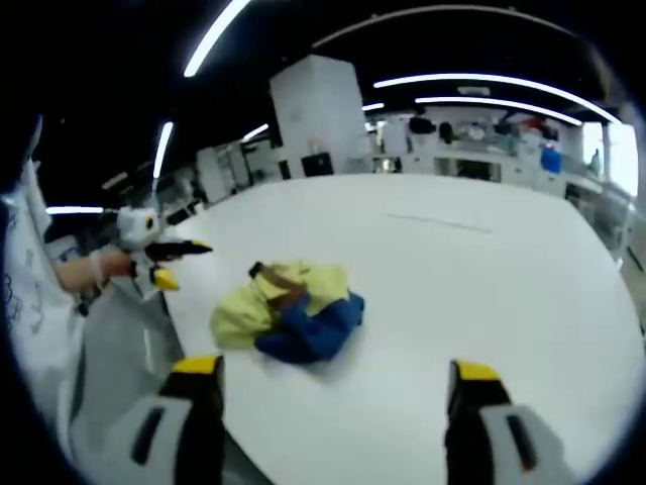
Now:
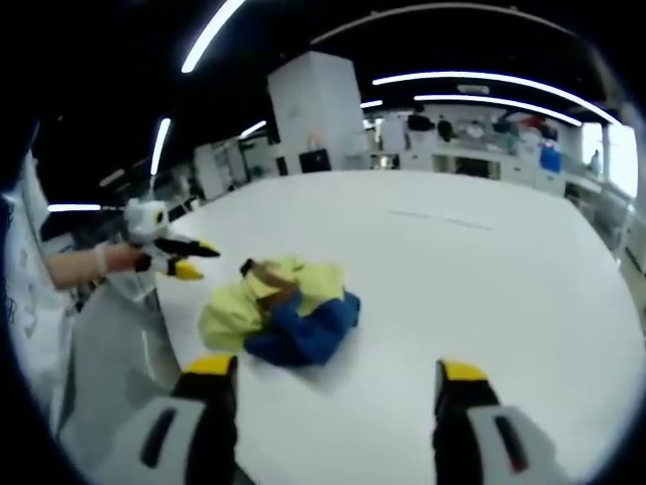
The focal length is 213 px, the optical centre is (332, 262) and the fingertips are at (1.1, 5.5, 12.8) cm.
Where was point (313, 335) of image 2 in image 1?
[320, 334]
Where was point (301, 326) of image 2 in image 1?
[309, 325]
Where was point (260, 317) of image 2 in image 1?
[270, 317]
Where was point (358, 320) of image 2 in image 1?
[363, 319]
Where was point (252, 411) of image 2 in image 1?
[260, 407]
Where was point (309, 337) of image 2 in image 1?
[316, 336]
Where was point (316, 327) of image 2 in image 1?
[323, 326]
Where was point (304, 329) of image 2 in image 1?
[312, 328]
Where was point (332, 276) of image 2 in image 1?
[337, 278]
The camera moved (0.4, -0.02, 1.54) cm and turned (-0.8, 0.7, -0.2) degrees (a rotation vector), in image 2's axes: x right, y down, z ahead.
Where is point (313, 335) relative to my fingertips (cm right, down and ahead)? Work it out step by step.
In image 1: (320, 334)
Lens distortion: small
Corrected for the turn = (320, 334) rotated by (0.8, -0.7, 0.2) degrees = (317, 331)
Shift in x = 317 - 313 = 4 px, too small to triangulate
Estimated depth ≈ 19.7 cm
Right of the camera ≈ -1.8 cm
Down from the camera ≈ 7.2 cm
From the fingertips = (right, down, depth) - fingertips = (-1.8, 7.2, 19.7) - (1.1, 5.5, 12.8) = (-2.9, 1.7, 6.9) cm
Between the fingers? no
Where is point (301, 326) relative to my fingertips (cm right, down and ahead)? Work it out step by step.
In image 1: (309, 325)
Lens distortion: small
Corrected for the turn = (309, 325) rotated by (0.8, -0.7, 0.2) degrees = (306, 322)
Shift in x = 306 - 301 = 5 px, too small to triangulate
Estimated depth ≈ 20.0 cm
Right of the camera ≈ -3.0 cm
Down from the camera ≈ 6.3 cm
From the fingertips = (right, down, depth) - fingertips = (-3.0, 6.3, 20.0) - (1.1, 5.5, 12.8) = (-4.1, 0.8, 7.2) cm
Between the fingers? no
